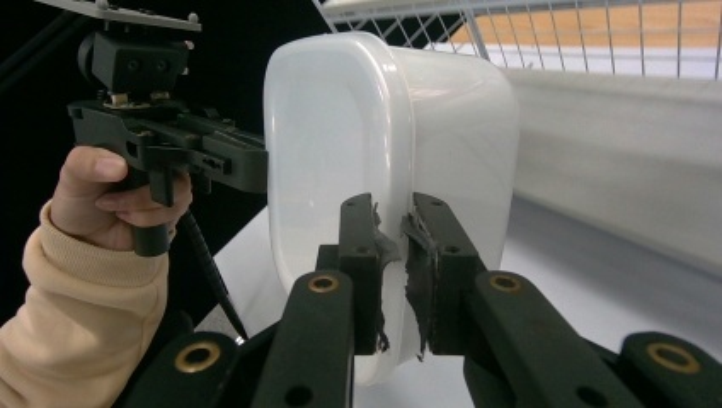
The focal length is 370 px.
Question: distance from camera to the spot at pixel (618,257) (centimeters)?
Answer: 26.4 centimeters

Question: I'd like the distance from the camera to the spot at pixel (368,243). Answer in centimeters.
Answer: 7.9 centimeters

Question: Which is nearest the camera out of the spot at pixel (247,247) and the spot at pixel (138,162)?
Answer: The spot at pixel (138,162)

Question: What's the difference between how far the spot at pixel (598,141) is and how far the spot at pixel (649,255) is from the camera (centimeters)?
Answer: 6.1 centimeters

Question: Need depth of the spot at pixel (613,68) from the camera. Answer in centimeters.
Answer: 35.8 centimeters

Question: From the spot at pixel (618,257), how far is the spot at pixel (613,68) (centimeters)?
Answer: 20.4 centimeters

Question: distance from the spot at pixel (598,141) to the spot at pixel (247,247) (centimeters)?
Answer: 44.2 centimeters

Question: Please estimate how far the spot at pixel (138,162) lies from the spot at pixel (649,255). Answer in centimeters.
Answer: 32.8 centimeters

